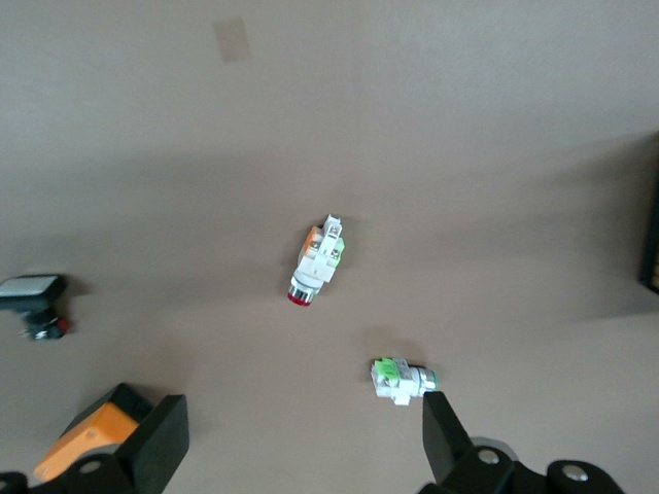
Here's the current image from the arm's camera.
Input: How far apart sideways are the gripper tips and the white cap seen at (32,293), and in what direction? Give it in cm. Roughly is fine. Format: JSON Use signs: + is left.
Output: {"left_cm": 24}
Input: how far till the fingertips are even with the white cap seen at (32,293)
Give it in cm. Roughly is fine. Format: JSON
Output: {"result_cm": 17}
